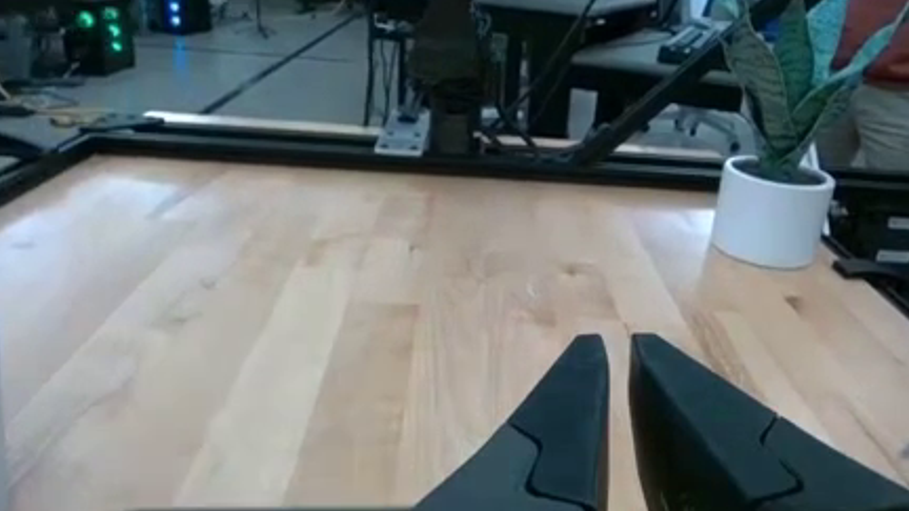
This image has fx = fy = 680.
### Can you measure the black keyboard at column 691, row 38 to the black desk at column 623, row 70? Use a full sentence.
Between the black keyboard at column 691, row 38 and the black desk at column 623, row 70, the distance is 195 millimeters.

